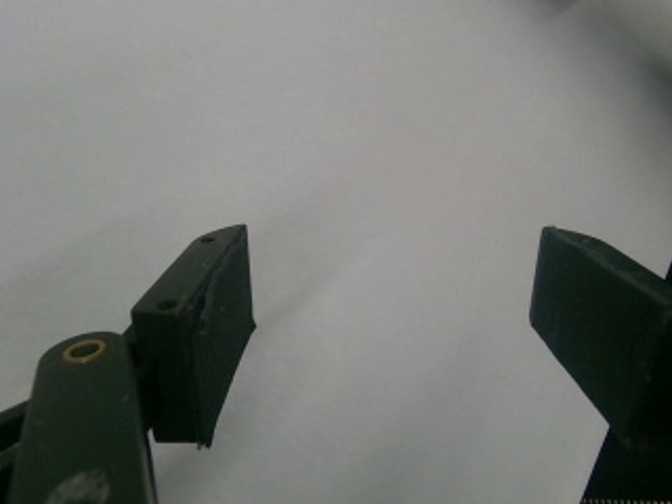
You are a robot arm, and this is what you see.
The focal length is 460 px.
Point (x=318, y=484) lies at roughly 14 centimetres from the camera.
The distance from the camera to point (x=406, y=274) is 18 centimetres.
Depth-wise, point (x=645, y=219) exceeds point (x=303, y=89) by 6 centimetres.
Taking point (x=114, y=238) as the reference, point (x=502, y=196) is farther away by 8 centimetres.
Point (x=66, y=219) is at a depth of 14 centimetres.
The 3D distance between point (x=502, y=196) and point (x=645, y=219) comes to 11 centimetres.
